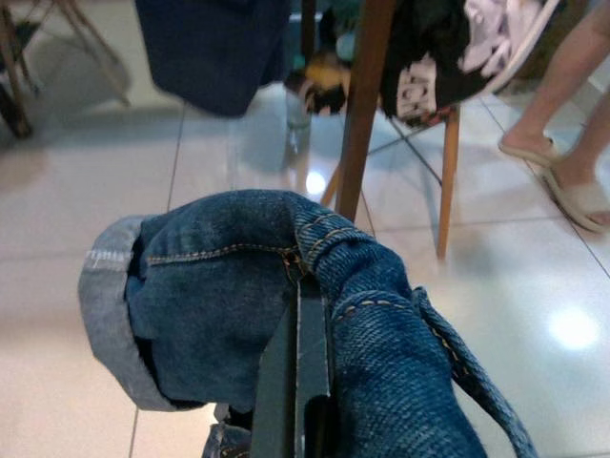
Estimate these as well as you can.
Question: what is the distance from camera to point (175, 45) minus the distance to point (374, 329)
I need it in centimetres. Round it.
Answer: 42 cm

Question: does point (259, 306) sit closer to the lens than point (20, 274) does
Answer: yes

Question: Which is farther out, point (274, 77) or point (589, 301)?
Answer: point (589, 301)

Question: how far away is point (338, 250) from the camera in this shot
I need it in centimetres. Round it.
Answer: 10 cm

